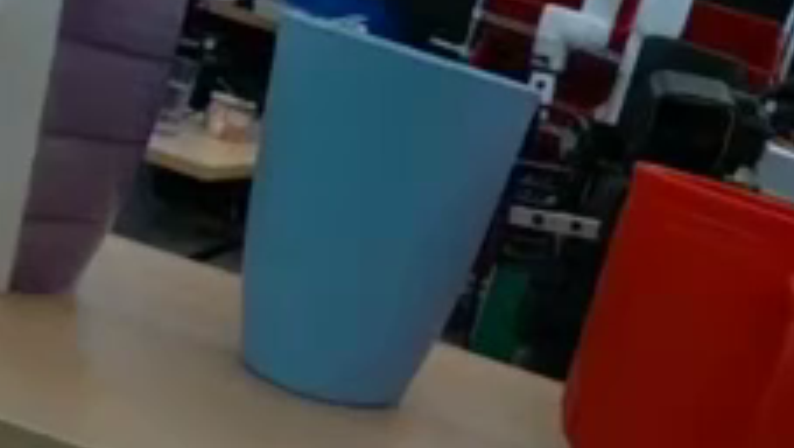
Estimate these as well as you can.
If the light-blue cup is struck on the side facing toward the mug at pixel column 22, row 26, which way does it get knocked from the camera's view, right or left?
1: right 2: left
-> 1: right
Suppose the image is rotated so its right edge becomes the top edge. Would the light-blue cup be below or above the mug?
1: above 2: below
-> 1: above
